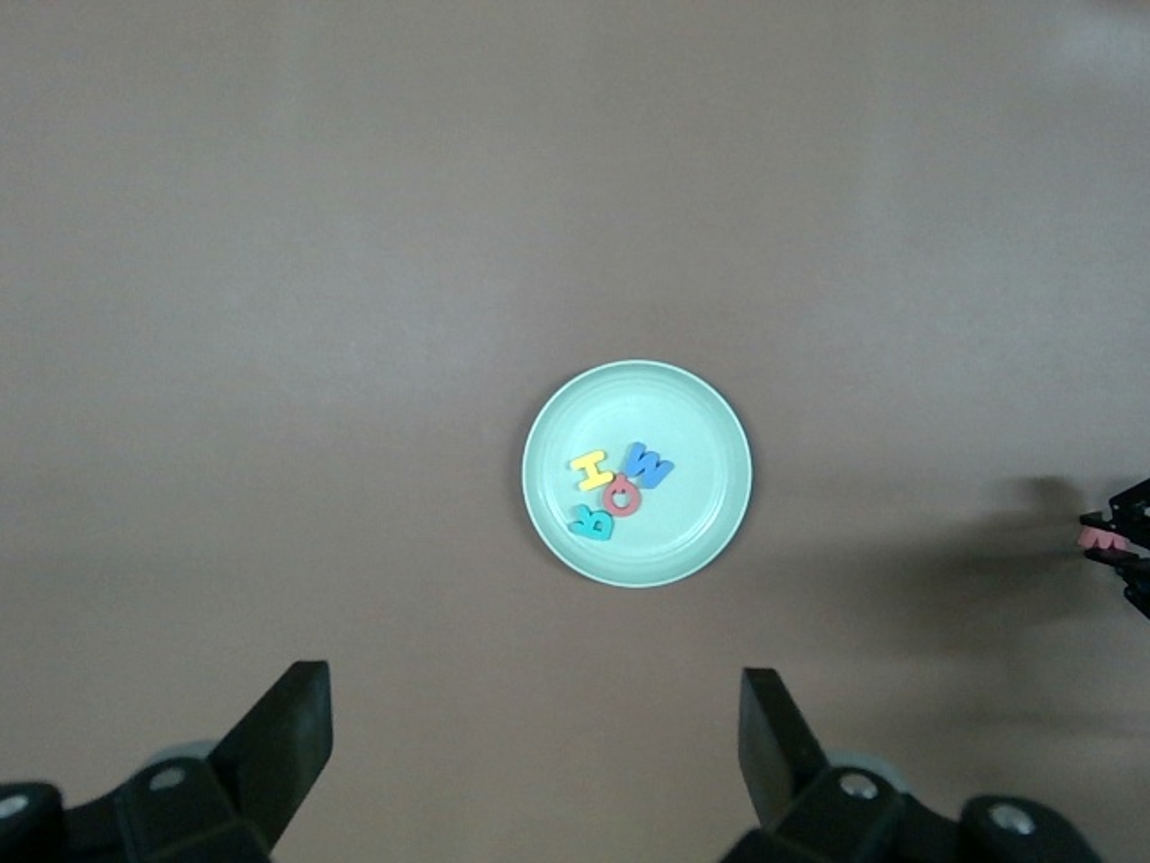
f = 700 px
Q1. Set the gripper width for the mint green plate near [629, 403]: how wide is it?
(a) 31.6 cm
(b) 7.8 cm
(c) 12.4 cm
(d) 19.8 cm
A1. d

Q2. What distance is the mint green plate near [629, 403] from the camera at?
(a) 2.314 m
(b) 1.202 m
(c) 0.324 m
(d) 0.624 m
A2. d

